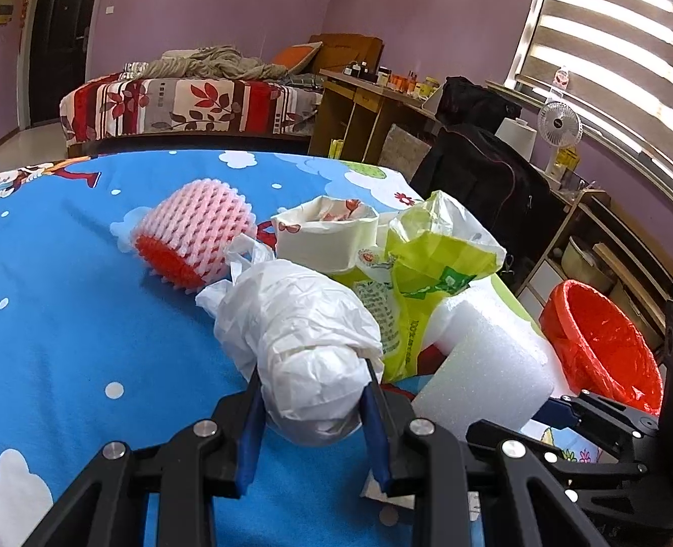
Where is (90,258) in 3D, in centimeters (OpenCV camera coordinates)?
(-21.3, -1.7, 20.9)

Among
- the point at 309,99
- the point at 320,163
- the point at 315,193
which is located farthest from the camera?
the point at 309,99

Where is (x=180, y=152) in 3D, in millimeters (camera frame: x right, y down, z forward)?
(-240, -194, 418)

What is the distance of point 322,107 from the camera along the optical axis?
6.557ft

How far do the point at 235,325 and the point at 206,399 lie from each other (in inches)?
3.06

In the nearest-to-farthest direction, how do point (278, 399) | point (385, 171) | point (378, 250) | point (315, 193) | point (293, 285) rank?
point (278, 399) < point (293, 285) < point (378, 250) < point (315, 193) < point (385, 171)

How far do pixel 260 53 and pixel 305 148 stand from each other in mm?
1598

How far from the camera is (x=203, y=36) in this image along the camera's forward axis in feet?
7.843

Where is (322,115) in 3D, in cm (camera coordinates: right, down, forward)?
(-8.7, -114.1, 203.4)

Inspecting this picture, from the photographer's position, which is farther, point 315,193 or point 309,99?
point 309,99

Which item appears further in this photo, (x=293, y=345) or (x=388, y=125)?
(x=388, y=125)

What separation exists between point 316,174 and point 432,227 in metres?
0.332

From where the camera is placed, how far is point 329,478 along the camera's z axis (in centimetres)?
14.0

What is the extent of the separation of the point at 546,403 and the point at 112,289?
1.044 ft

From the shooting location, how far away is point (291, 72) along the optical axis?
248.1 cm

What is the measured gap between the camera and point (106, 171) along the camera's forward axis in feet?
1.075

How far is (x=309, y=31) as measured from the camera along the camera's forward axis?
2.768 meters

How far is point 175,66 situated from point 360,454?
278.8cm

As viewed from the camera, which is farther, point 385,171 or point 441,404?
point 385,171

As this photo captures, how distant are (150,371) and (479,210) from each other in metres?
0.900

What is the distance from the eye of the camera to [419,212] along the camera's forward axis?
175 mm

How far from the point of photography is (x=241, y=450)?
0.068 m

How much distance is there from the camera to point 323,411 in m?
0.087
